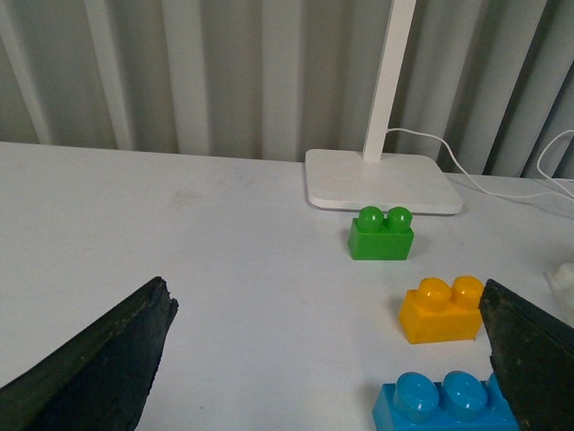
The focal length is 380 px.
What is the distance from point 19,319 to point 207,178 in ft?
1.02

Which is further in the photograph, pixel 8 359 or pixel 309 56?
pixel 309 56

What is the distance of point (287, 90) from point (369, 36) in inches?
5.92

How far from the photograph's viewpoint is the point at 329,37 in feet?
1.97

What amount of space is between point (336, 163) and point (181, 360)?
1.286 ft

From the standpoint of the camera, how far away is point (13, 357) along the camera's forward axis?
0.30 meters

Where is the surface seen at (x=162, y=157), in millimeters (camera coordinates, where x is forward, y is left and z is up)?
(631, 209, 96)

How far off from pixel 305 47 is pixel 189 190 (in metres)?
0.29

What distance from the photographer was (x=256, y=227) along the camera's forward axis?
47.8 cm

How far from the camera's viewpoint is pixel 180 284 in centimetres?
38.7

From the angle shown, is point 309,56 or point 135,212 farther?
point 309,56

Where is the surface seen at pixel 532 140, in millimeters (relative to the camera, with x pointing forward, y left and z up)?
(616, -403, 122)

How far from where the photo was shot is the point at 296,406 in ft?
0.92

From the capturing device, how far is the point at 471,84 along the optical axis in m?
0.62

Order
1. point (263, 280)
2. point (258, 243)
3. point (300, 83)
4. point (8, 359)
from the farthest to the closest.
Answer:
point (300, 83) > point (258, 243) > point (263, 280) > point (8, 359)

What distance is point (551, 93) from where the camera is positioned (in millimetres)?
571

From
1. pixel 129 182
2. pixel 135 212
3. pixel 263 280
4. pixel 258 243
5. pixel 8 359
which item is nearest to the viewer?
pixel 8 359

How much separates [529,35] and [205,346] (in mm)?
602

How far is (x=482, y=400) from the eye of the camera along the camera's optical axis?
231mm

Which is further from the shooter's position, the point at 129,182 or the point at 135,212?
the point at 129,182

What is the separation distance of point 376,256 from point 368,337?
112 millimetres

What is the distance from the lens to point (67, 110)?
67.9 cm

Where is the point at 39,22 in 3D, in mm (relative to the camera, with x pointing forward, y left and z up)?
(595, 393, 306)
